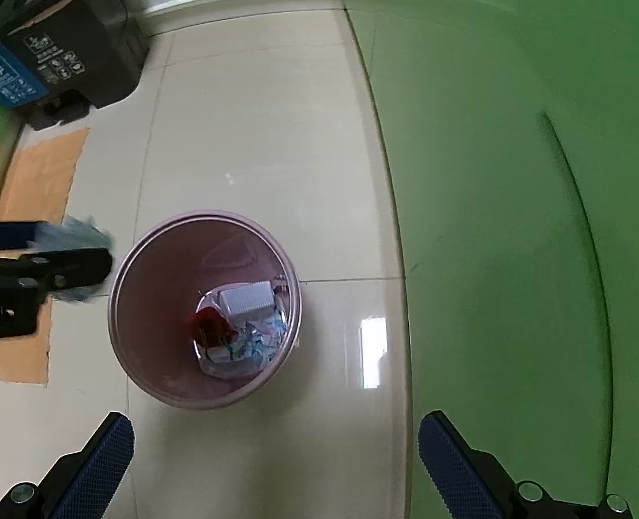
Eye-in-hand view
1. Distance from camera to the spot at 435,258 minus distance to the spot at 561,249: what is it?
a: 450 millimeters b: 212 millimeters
b
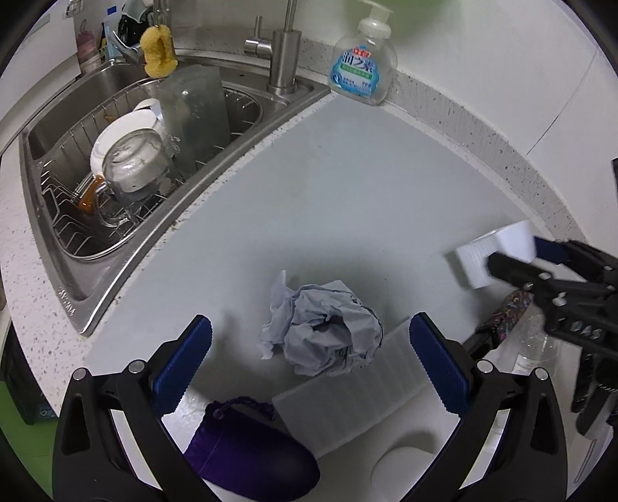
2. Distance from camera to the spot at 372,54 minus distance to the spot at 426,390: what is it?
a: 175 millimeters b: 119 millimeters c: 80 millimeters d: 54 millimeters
c
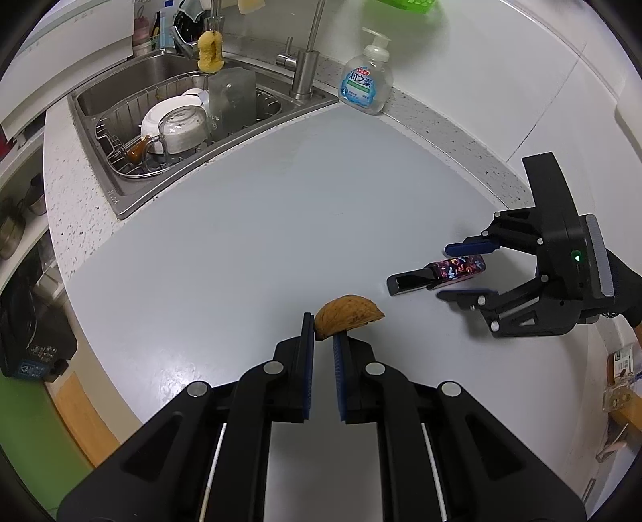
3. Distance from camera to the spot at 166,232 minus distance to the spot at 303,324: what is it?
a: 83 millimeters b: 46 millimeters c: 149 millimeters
a
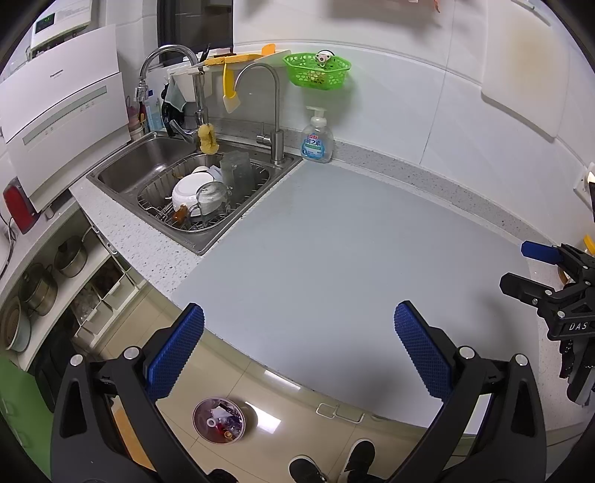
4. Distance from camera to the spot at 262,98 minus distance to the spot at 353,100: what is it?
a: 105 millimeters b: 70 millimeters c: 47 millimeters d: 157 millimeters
a
